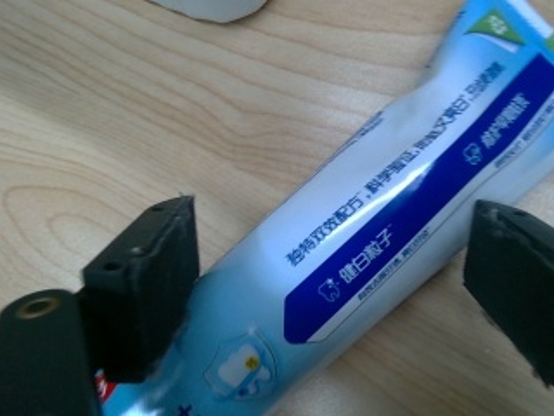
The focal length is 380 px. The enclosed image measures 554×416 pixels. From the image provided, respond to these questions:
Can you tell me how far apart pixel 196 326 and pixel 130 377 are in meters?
0.015

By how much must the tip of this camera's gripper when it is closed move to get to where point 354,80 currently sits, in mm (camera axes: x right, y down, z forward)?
(10, -50, 14)

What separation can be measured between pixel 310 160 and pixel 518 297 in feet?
0.237

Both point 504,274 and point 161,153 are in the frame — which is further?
point 161,153

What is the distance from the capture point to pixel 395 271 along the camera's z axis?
0.298 ft

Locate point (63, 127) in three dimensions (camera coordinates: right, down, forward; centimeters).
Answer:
(-7.8, -3.0, 14.3)

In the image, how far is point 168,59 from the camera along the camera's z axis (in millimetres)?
140

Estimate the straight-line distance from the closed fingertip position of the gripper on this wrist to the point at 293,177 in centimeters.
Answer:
2.3

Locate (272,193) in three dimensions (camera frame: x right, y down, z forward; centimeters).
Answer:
(-0.1, -0.5, 12.4)

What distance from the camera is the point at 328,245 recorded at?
89 mm

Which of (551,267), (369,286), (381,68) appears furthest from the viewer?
(381,68)

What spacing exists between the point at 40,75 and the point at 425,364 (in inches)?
6.68

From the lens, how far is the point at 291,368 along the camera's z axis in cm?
8.8

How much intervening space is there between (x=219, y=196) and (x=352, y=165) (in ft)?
0.162

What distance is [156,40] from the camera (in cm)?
14.3

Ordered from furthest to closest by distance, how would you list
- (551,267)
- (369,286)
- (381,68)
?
(381,68) → (369,286) → (551,267)

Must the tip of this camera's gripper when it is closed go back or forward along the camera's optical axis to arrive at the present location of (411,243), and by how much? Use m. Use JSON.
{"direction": "back", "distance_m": 0.021}

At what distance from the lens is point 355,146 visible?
4.03 inches

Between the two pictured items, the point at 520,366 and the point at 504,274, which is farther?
the point at 520,366

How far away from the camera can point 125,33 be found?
0.146 metres

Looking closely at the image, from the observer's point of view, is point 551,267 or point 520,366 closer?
point 551,267

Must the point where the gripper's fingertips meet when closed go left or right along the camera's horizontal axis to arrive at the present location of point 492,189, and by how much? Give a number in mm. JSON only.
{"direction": "right", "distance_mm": 39}

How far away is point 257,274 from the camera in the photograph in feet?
0.296

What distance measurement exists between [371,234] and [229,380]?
0.046 metres

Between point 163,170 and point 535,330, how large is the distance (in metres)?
0.115

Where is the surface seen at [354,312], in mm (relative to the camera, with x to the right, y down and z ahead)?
(19, 25, 89)

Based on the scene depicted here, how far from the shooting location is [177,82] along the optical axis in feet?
0.452
